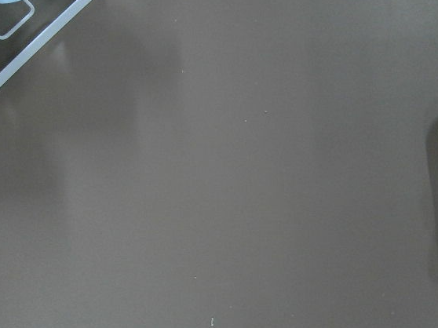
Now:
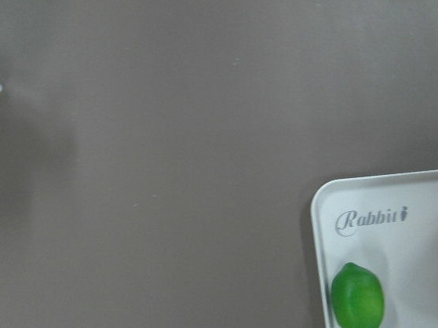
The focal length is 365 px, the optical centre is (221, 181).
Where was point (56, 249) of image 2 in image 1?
[163, 167]
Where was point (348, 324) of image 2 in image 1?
out of view
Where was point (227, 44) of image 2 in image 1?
out of view
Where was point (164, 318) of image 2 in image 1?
[278, 242]
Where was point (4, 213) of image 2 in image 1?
[107, 128]
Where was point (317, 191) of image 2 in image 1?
out of view
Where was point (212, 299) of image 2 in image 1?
[329, 224]
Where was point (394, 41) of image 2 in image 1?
out of view
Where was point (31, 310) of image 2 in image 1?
[140, 230]
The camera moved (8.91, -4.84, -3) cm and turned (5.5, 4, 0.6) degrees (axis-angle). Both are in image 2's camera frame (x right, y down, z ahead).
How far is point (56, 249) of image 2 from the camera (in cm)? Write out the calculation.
Match in image 1: (163, 167)
Lens distortion: small
Without the rotation = (163, 167) rotated by (-5.5, -4, -0.6) degrees = (136, 203)
Parallax in x = 136 - 56 = 80 px
Pixels from centre = 136 - 221 = -85 px
Depth = (focal length × move right - pixels from centre × move ahead) / parallax = (365 × 8.91 - (-85) × (-3)) / 80 = (3252.15 - 255) / 80 = 2997.15 / 80 = 37.5 cm
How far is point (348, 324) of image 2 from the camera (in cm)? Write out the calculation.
Match in image 1: out of view, so can't triangulate
Estimated depth ≈ 36.0 cm
